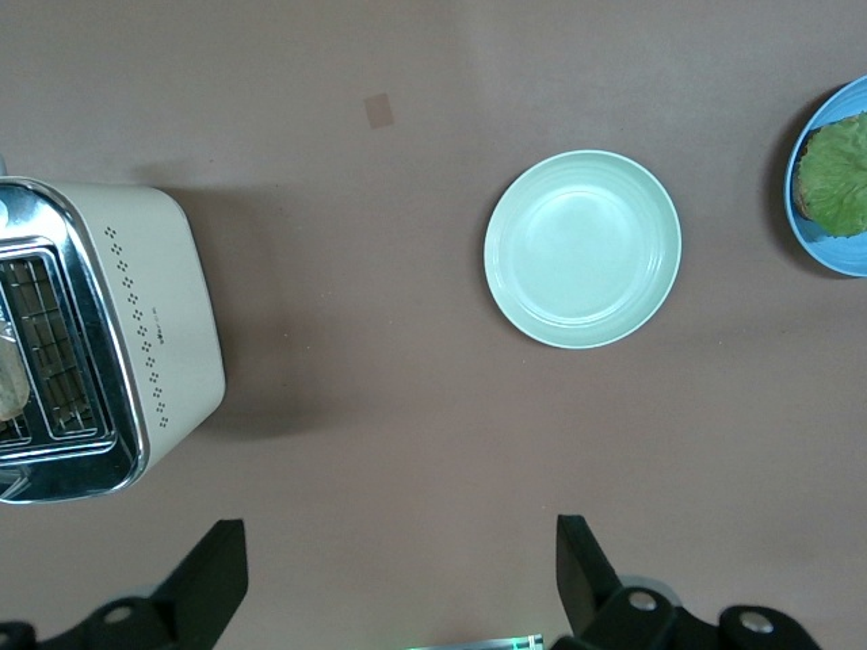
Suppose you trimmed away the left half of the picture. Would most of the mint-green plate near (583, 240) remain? yes
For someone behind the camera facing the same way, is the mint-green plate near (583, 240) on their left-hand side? no
